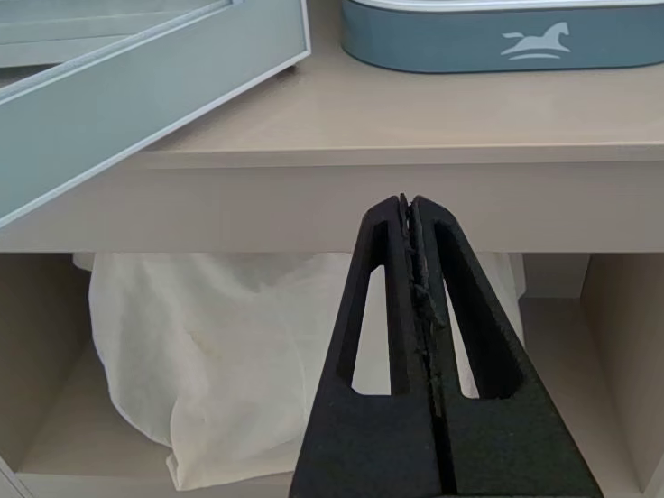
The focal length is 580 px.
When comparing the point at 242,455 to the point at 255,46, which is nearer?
the point at 255,46

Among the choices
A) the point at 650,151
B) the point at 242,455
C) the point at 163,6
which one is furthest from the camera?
the point at 242,455

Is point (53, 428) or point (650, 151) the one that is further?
point (53, 428)

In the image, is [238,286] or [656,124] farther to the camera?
[238,286]

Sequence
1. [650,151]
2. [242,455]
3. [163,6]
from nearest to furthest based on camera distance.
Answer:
[650,151] < [163,6] < [242,455]

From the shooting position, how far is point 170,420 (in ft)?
2.571

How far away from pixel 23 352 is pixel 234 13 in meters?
0.602

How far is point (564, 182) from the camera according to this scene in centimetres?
41.9

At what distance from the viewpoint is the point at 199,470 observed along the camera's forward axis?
0.745 meters

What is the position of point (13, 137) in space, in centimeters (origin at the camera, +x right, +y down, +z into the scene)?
(-18.2, -6.4, 33.8)

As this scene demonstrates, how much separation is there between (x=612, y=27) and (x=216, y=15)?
1.026 feet

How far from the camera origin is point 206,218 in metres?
0.470

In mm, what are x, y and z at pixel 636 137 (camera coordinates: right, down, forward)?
(213, -78, 397)

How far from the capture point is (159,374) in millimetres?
751

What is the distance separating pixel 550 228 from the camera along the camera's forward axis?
0.449 meters

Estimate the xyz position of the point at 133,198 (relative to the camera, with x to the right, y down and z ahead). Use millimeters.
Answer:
(-156, -40, 460)

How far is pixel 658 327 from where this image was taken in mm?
652

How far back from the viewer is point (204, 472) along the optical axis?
745 mm

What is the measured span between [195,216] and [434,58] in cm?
24.0

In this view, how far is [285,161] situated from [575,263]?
0.641m

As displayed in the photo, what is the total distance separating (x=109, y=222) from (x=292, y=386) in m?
0.322

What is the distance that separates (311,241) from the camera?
479 millimetres

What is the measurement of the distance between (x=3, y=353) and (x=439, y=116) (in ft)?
2.148
